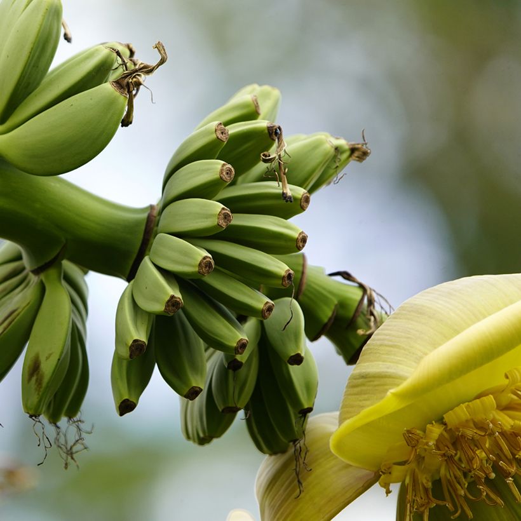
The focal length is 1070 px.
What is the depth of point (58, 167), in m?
0.55
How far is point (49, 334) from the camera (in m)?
0.58
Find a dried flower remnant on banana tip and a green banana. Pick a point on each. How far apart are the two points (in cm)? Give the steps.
Dried flower remnant on banana tip: pixel (136, 80), depth ≈ 58.5 cm
Green banana: pixel (47, 345), depth ≈ 57.5 cm
Gap in the image plane ≈ 15.1 cm
Depth gap = 58.5 − 57.5 = 1.0 cm
Straight-line distance = √(gap in the image plane² + depth gap²) = √(15.1² + 1.0²) = 15.1 cm
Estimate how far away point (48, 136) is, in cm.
54.5
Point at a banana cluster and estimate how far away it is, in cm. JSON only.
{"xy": [234, 280], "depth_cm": 58.1}
